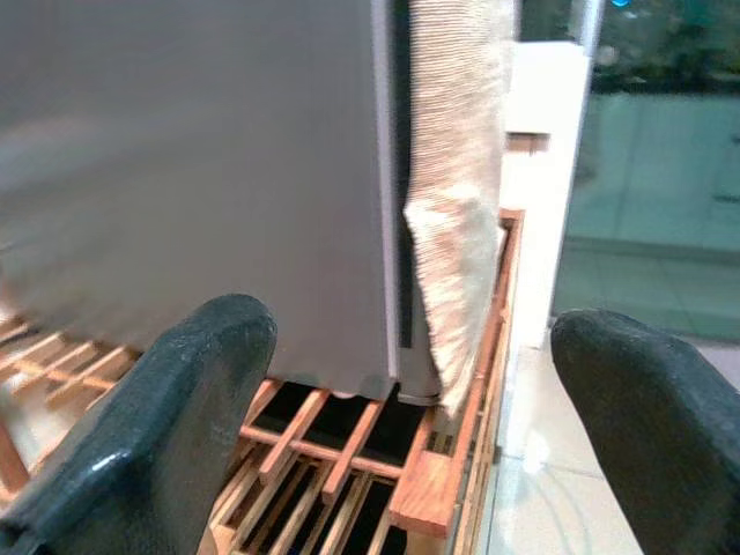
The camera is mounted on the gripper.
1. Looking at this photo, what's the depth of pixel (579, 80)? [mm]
1064mm
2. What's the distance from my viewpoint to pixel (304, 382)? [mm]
362mm
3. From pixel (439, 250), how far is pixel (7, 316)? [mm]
461mm
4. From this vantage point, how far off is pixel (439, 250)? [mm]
267mm
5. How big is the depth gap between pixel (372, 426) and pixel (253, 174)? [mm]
57mm
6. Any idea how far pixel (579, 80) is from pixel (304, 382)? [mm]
1020mm
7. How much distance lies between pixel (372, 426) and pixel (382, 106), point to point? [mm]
220mm
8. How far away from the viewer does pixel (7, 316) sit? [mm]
474mm
